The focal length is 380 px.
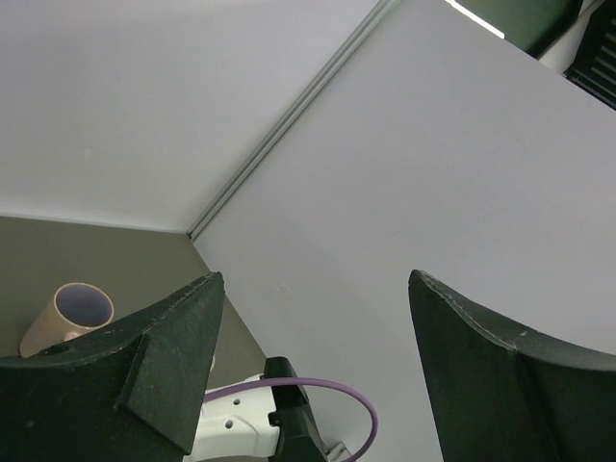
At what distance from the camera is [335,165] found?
3.248 feet

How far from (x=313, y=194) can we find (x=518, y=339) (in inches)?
37.15

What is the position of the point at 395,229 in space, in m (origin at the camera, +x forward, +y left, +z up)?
(0.898, -0.196, 0.005)

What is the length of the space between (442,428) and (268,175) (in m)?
1.019

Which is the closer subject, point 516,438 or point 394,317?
point 516,438

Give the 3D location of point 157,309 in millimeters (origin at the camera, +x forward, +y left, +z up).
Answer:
(103, 43, -21)

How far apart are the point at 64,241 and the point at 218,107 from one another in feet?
1.473

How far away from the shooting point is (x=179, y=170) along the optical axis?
969mm

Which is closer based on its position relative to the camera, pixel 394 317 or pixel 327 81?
pixel 394 317

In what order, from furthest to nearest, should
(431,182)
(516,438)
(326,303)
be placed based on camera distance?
(326,303)
(431,182)
(516,438)

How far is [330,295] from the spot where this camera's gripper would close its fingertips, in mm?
830

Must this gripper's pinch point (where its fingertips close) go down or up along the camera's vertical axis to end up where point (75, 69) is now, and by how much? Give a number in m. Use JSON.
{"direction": "up", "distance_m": 0.298}

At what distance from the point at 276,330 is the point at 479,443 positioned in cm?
98.4

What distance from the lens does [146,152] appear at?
85.9 cm

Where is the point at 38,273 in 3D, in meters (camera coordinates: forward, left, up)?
(0.679, 0.502, -0.077)

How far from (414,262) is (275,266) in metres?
0.385

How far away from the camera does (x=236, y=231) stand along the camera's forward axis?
112.9cm

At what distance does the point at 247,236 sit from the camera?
110.7cm

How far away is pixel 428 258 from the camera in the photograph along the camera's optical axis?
0.854 m

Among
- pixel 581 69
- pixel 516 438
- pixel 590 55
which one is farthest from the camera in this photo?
pixel 581 69

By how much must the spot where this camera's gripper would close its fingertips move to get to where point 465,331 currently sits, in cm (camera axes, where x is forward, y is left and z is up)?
(-5.8, -3.6, -0.5)

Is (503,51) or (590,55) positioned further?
(590,55)

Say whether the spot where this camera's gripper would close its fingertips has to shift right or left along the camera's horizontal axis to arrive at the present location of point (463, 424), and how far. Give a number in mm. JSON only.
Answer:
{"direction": "right", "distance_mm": 37}

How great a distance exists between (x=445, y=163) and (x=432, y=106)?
14.2 cm

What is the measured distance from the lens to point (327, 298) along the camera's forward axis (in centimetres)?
96.7

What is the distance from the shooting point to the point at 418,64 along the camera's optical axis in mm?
903

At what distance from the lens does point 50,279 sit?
688 mm
